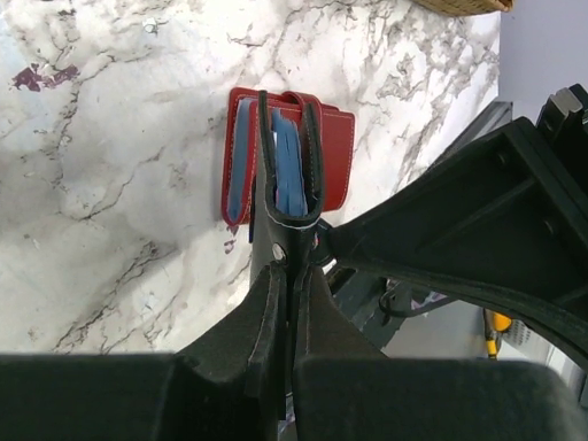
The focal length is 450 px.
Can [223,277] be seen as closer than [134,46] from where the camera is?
No

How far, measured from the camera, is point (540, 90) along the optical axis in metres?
0.63

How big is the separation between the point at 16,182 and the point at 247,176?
111 mm

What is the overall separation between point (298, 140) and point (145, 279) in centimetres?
13.4

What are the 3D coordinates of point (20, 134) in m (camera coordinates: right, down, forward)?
(-0.108, -0.034, 0.180)

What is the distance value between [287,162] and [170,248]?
0.13 metres

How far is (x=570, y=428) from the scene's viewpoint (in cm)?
2.9

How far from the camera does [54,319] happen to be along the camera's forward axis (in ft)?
0.68

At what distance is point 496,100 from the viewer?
0.67 meters

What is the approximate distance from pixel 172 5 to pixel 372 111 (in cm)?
20.5

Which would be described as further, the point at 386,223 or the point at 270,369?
the point at 386,223

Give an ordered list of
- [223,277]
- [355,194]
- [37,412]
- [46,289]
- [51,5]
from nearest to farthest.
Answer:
[37,412] → [51,5] → [46,289] → [223,277] → [355,194]

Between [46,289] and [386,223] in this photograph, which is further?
[46,289]

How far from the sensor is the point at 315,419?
0.102 feet

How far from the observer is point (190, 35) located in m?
0.23

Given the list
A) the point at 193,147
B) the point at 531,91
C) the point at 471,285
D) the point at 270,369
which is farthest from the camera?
the point at 531,91

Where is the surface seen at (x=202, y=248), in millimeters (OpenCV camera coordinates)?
(-53, 16, 266)

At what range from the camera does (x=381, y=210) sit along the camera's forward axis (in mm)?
178

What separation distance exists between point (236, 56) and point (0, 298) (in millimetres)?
166

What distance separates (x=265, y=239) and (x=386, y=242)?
57 mm

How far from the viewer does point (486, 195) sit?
16.5 cm

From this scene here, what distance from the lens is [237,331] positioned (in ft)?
0.29

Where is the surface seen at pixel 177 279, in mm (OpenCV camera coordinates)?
(-65, 33, 256)
